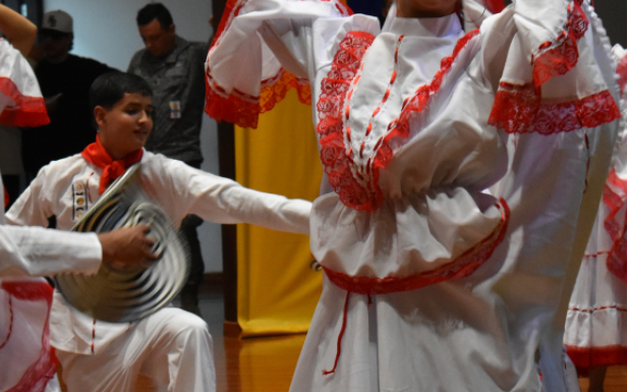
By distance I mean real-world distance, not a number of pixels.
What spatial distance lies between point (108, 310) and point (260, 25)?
1384mm

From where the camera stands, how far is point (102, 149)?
4.10 metres

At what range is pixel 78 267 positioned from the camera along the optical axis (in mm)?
2716

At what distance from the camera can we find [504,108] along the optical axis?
212 centimetres

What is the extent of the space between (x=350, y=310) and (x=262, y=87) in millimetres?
666

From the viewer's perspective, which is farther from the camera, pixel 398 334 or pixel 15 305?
pixel 15 305

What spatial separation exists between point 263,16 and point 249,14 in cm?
3

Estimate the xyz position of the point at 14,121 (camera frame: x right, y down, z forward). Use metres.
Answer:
(-1.15, -0.29, 4.71)

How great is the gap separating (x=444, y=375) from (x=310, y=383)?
0.29 meters

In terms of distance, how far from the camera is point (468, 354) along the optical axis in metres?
2.19

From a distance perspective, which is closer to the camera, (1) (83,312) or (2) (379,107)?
(2) (379,107)

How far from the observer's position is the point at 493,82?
223 centimetres

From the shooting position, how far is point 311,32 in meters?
2.53

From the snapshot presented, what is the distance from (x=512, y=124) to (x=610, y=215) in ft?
9.16

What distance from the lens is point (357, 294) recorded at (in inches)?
90.8

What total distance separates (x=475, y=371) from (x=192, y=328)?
6.24 feet

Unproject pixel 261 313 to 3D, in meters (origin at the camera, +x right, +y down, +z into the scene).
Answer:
(-0.30, 0.68, 7.16)

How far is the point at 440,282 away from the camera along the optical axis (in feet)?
7.31

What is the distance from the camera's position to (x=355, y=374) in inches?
88.4

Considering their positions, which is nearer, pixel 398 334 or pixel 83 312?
pixel 398 334

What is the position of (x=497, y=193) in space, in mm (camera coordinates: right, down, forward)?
(349, -4, 2305)
